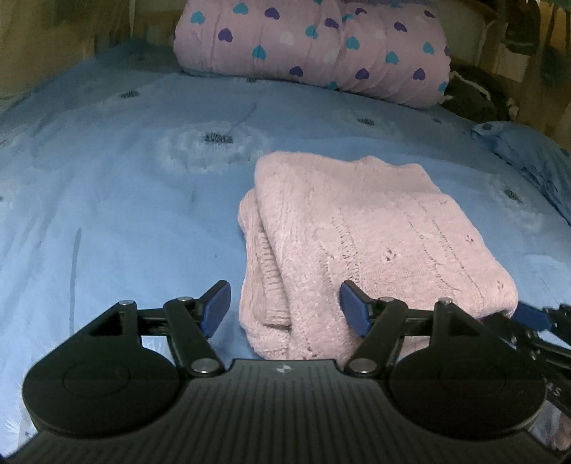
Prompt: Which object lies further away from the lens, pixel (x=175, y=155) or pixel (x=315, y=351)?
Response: Pixel (x=175, y=155), by depth.

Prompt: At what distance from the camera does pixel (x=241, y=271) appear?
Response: 21.9 centimetres from the camera.

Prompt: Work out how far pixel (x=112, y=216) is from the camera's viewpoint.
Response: Its depth is about 24.4 centimetres.

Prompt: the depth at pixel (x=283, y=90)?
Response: Estimated at 64.6 centimetres.

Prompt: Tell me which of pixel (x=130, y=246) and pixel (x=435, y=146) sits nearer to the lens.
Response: Pixel (x=130, y=246), I think.

